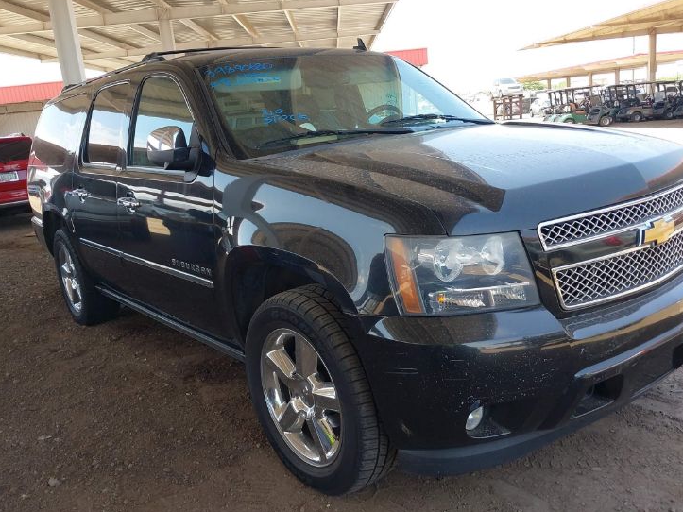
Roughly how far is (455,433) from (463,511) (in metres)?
0.53

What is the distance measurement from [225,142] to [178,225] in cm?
51

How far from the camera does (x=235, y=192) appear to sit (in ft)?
9.08

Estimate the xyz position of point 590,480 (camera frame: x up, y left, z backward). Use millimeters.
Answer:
(-918, -1021, -2519)

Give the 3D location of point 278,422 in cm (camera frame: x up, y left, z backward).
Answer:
(-73, 28, -276)

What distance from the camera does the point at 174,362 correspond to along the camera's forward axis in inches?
167

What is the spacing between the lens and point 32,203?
5.64 m

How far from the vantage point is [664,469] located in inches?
99.7

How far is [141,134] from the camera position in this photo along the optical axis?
11.8 feet

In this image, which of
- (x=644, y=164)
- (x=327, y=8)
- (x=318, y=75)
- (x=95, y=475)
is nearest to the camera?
(x=644, y=164)

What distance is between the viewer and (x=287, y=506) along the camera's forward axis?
258 cm

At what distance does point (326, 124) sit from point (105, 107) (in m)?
1.73

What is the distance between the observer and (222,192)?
2.85 meters

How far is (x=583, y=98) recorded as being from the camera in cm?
3132

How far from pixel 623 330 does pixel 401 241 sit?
82 centimetres

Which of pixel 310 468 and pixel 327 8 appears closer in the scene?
pixel 310 468

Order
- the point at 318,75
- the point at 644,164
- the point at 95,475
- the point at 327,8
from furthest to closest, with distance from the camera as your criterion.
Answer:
the point at 327,8, the point at 318,75, the point at 95,475, the point at 644,164

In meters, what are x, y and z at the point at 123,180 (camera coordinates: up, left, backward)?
(0.43, 1.26, -3.68)

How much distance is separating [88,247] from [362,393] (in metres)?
2.94

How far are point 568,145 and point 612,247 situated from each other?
661mm

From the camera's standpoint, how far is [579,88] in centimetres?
3225

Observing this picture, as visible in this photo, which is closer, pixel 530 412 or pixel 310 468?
pixel 530 412
